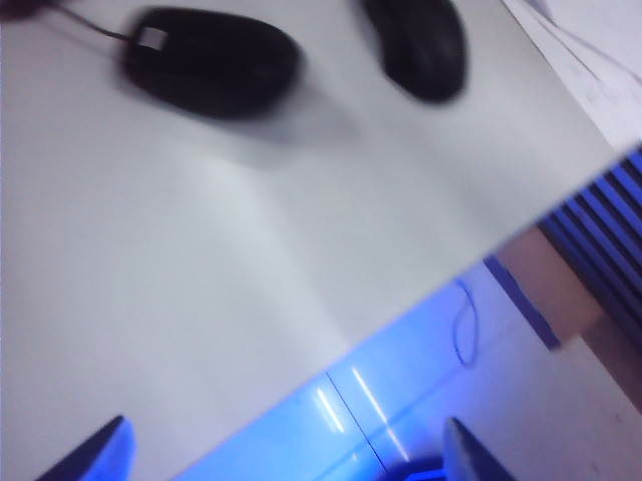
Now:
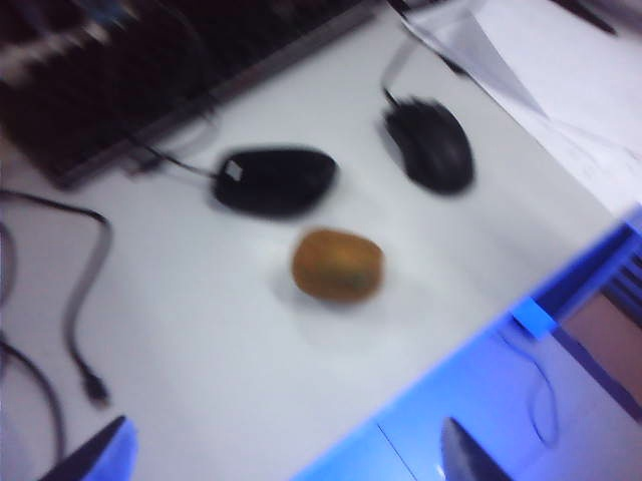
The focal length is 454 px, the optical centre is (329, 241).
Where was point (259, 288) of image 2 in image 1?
[184, 207]
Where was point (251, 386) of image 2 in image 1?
[169, 339]
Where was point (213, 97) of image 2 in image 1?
out of view
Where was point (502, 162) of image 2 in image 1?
[498, 71]
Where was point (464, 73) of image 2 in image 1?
out of view
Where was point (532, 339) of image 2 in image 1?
hidden
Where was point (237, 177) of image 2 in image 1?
[157, 46]
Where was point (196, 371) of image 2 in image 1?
[90, 316]
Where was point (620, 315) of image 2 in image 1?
[548, 247]
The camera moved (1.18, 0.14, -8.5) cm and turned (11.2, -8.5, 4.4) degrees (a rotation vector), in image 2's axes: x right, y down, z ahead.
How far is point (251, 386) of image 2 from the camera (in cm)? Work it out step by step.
Match in image 1: (169, 339)
Lens distortion: small
Corrected for the turn = (169, 339) rotated by (-11.2, 8.5, -4.4) degrees = (245, 441)
Shift in y = 441 - 386 = 55 px
Pixels from centre = 441 - 241 = 200 px
Depth = (focal length * move down - pixels from centre * move ahead) / shift = (454 * 0.14 - 200 * (-8.5)) / 55 = (63.56 - (-1700)) / 55 = 1763.56 / 55 = 32.1 cm
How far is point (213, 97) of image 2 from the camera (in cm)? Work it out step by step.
Match in image 1: out of view, so can't triangulate
Depth by eye ~ 45.6 cm
